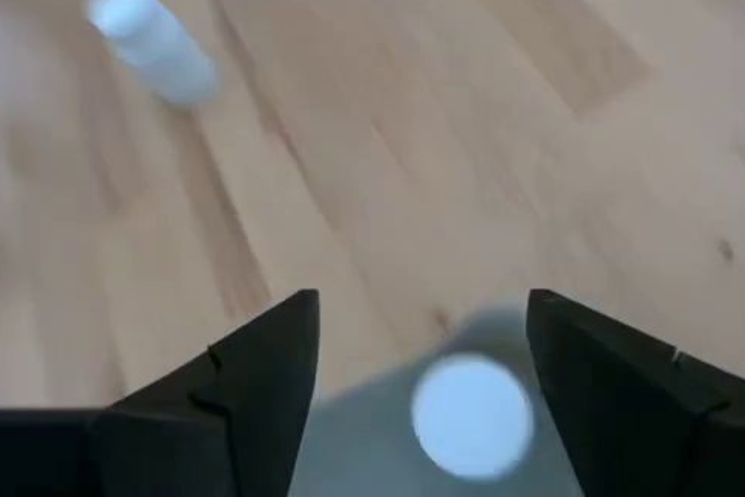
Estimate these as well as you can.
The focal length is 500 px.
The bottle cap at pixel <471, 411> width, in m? Probably around 0.039 m.
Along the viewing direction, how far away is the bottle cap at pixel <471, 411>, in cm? Around 15.4 cm.
